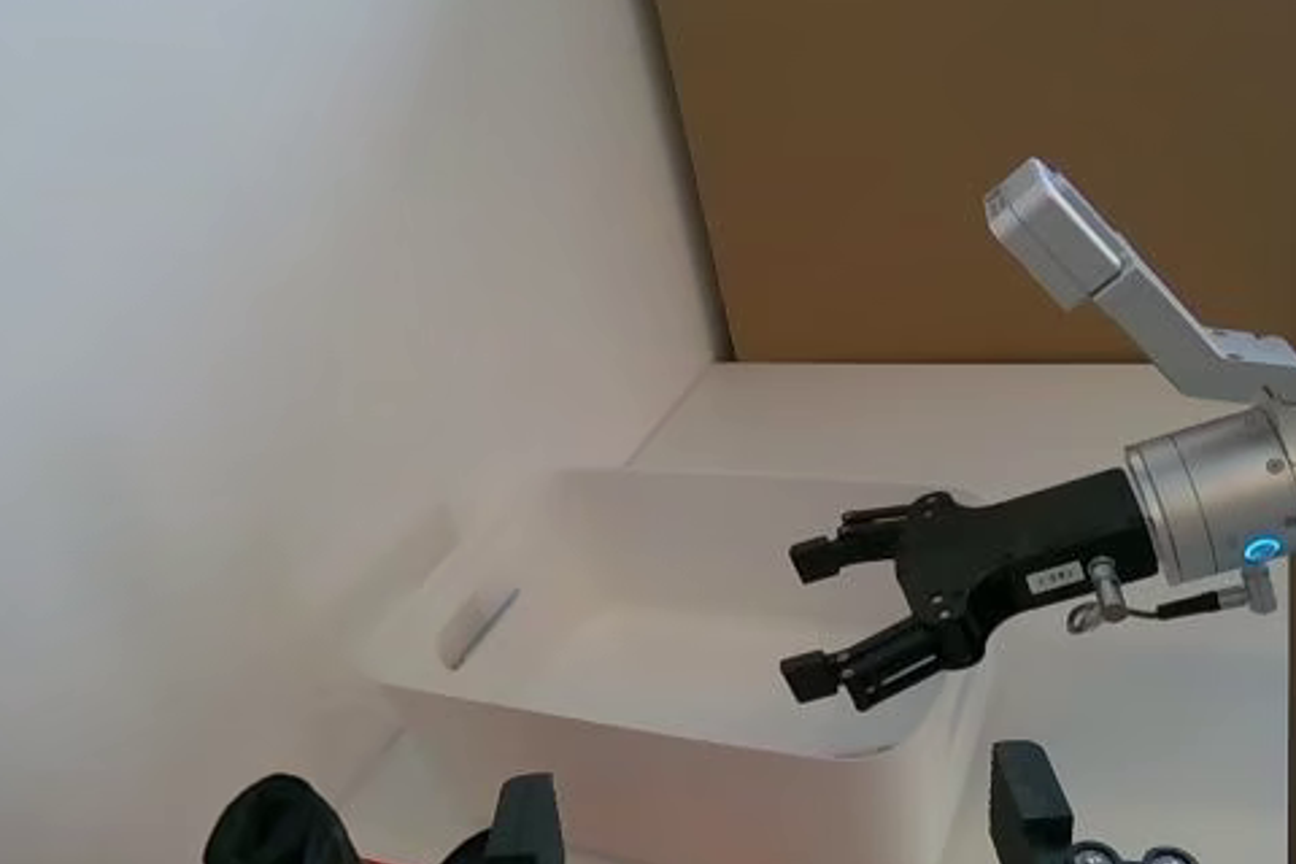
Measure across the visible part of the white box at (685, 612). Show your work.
Physical size ≈ 21.6 cm
Endpoints: (645, 863), (708, 477)
Apparent size = √((708 - 645)² + (863 - 477)²) = 391 px
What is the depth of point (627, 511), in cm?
65.9
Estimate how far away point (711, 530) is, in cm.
64.2
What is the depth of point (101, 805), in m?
0.486
